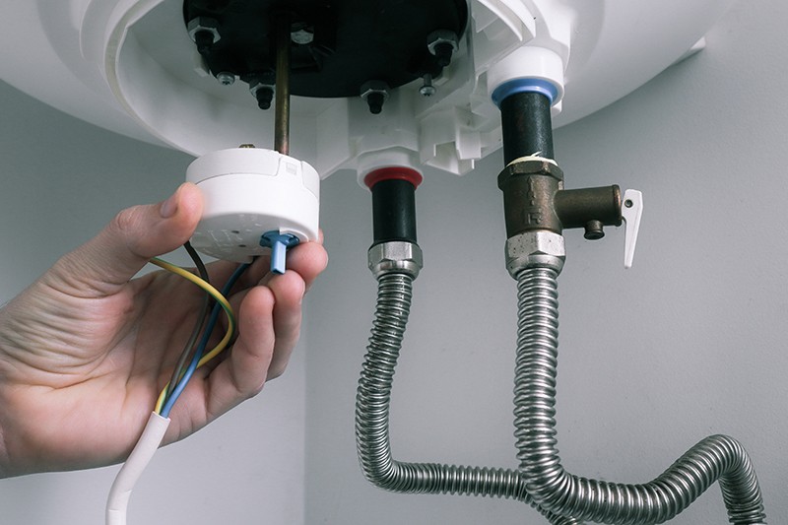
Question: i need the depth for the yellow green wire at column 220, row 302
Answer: about 0.511m

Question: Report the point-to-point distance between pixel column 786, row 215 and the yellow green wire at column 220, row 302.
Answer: about 0.315m

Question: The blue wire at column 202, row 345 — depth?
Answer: about 0.526m

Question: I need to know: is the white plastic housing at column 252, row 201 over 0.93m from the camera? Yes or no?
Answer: no

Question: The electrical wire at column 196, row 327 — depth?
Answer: about 0.536m

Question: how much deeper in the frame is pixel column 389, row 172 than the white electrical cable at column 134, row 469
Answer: about 0.128m

